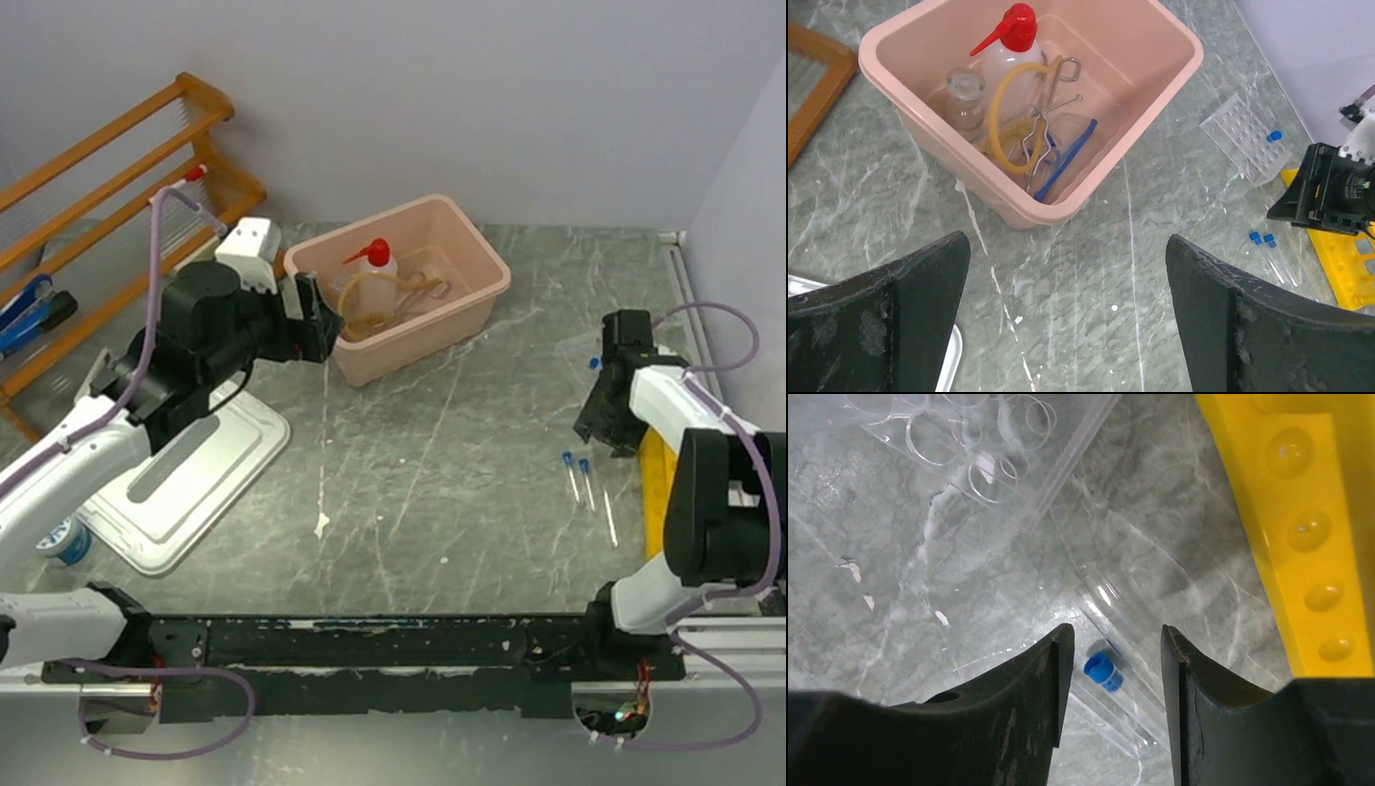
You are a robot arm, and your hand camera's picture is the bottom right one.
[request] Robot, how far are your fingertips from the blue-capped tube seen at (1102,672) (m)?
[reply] Around 0.033 m
